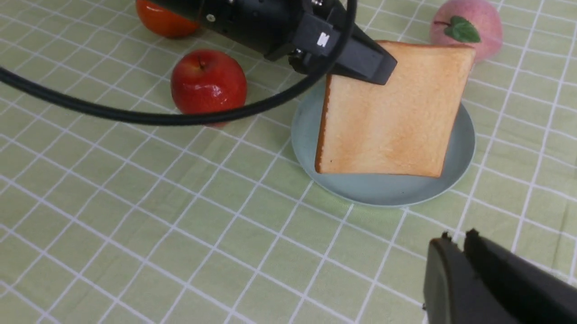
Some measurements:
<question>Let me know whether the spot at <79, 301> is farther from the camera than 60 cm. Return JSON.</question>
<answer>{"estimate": false}</answer>
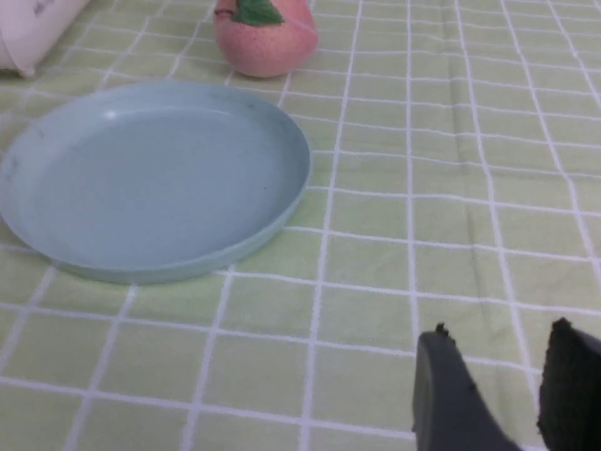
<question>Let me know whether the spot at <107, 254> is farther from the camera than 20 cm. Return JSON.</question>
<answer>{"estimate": true}</answer>
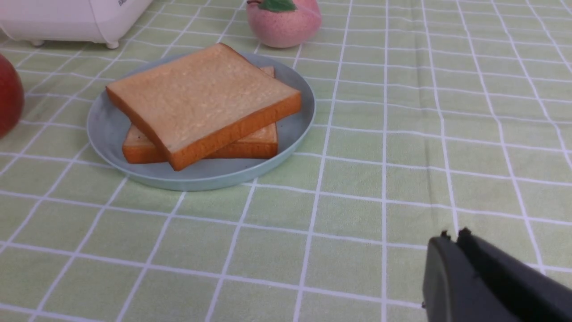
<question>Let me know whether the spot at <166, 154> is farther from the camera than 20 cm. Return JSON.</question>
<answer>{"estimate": true}</answer>
